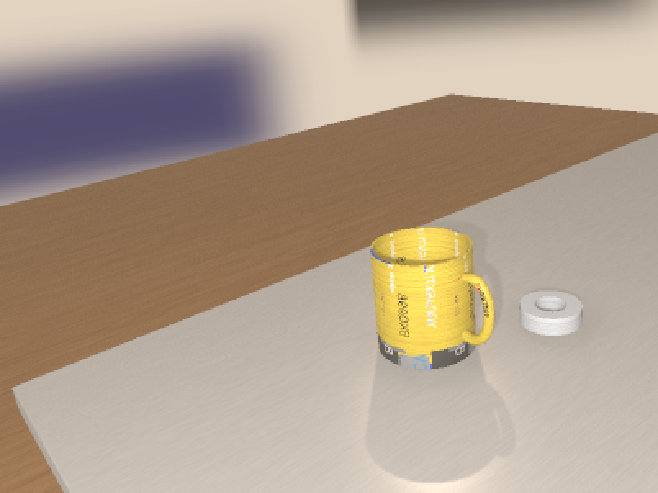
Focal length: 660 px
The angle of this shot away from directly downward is 68 deg.
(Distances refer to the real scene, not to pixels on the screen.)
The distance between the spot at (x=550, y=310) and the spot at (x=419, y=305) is 17.9 cm.
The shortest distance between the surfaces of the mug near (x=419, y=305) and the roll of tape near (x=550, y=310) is 5.3 cm.
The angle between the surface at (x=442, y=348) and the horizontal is 90 deg.
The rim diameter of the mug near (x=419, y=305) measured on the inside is 9.2 cm.
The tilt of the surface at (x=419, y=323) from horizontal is 90 deg.
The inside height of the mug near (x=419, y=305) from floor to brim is 9.8 cm.
